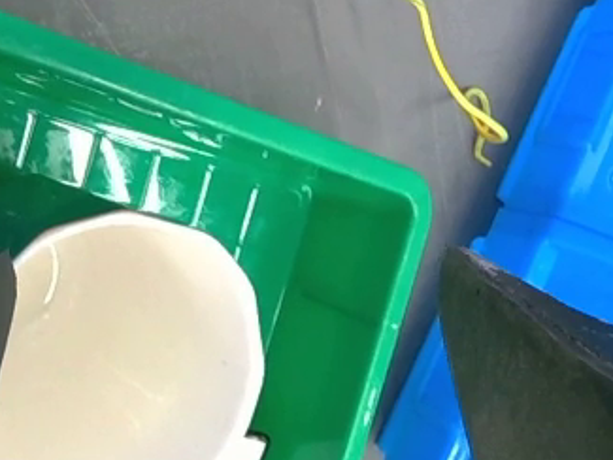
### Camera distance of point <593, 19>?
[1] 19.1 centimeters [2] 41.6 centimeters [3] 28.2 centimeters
[2] 41.6 centimeters

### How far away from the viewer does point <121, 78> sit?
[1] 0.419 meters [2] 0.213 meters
[2] 0.213 meters

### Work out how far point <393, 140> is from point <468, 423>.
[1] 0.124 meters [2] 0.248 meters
[2] 0.248 meters

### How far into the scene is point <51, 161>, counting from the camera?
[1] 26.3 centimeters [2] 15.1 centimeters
[1] 26.3 centimeters

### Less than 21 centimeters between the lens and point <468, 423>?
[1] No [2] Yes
[2] Yes

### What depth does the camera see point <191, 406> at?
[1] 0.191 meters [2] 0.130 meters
[1] 0.191 meters

